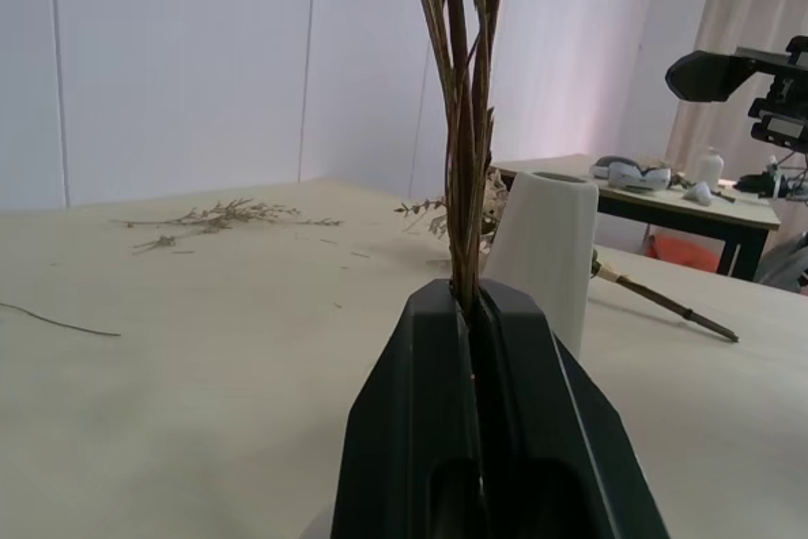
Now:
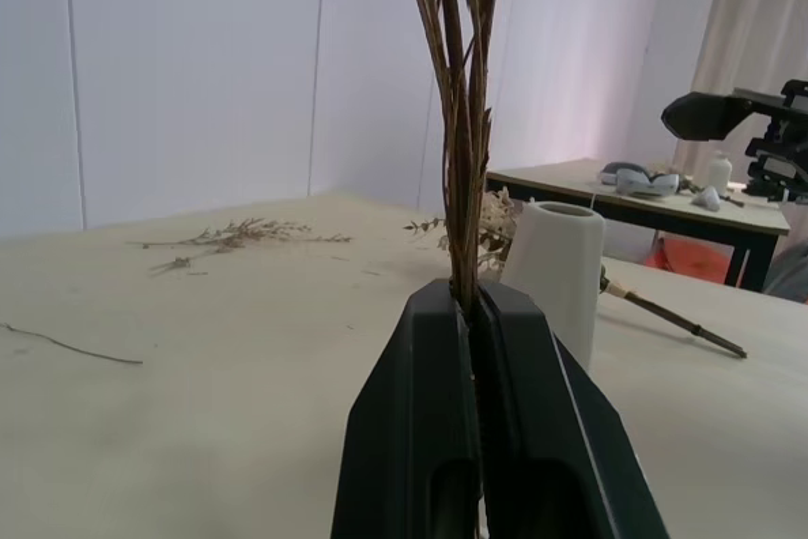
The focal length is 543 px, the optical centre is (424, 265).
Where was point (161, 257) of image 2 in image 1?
[145, 236]
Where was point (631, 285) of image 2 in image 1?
[623, 270]
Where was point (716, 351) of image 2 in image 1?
[707, 335]
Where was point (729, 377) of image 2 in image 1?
[720, 361]
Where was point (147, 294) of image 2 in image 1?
[130, 271]
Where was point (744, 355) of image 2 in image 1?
[736, 340]
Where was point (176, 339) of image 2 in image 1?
[158, 314]
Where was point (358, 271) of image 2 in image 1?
[347, 253]
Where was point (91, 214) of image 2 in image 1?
[75, 193]
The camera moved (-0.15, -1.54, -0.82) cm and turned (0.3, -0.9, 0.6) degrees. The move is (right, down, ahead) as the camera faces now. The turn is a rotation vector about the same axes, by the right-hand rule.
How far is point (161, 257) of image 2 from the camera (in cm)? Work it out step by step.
In image 1: (145, 236)
Lens distortion: small
With the camera's turn undone = (145, 236) rotated by (-0.3, 0.9, -0.6) degrees = (155, 242)
Shift in y = 242 - 257 = -15 px
Pixels from centre = 242 - 265 = -23 px
Depth = (focal length * move down - pixels from centre * move ahead) / shift = (543 * (-1.54) - (-23) * (-0.82)) / (-15) = (-836.22 - 18.86) / (-15) = -855.08 / (-15) = 57.0 cm
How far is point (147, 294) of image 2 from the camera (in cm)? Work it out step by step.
In image 1: (130, 271)
Lens distortion: small
With the camera's turn undone = (130, 271) rotated by (-0.3, 0.9, -0.6) degrees = (141, 277)
Shift in y = 277 - 294 = -17 px
Pixels from centre = 277 - 265 = 12 px
Depth = (focal length * move down - pixels from centre * move ahead) / shift = (543 * (-1.54) - 12 * (-0.82)) / (-17) = (-836.22 - (-9.84)) / (-17) = -826.38 / (-17) = 48.6 cm
